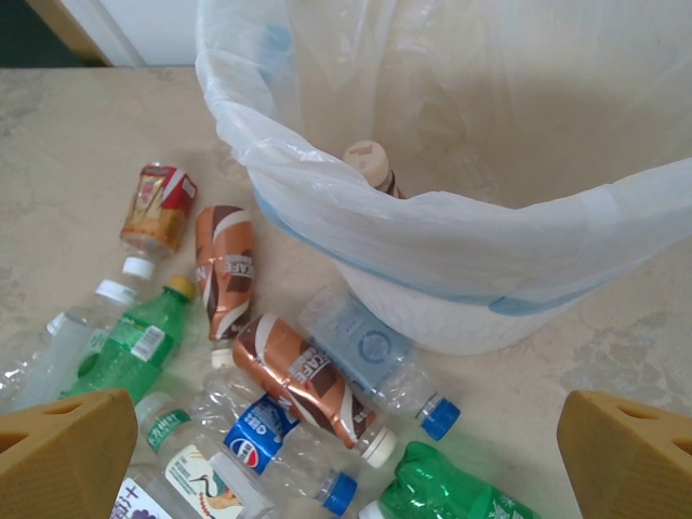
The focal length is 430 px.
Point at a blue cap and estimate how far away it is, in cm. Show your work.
Location: (446, 413)
Opposite edges: (429, 434), (454, 403)
Size in pixels = sqrt((454 - 429)**2 + (434 - 403)**2) = 40 px
True size ~ 3.1 cm
Distance = focal length * true size / size in pixels = 430 * 3.1 / 40 = 33.3 cm
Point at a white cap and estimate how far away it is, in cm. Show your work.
Location: (378, 453)
Opposite edges: (370, 464), (393, 432)
Size in pixels = sqrt((393 - 370)**2 + (464 - 432)**2) = 39 px
True size ~ 3.1 cm
Distance = focal length * true size / size in pixels = 430 * 3.1 / 39 = 34.2 cm
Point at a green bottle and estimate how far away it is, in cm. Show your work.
Location: (145, 337)
Opposite edges: (114, 328), (164, 364)
Size in pixels = sqrt((164 - 114)**2 + (364 - 328)**2) = 62 px
True size ~ 6.0 cm
Distance = focal length * true size / size in pixels = 430 * 6.0 / 62 = 41.6 cm
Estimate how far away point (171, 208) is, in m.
0.472
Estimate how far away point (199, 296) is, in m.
0.472
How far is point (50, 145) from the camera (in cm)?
61.6
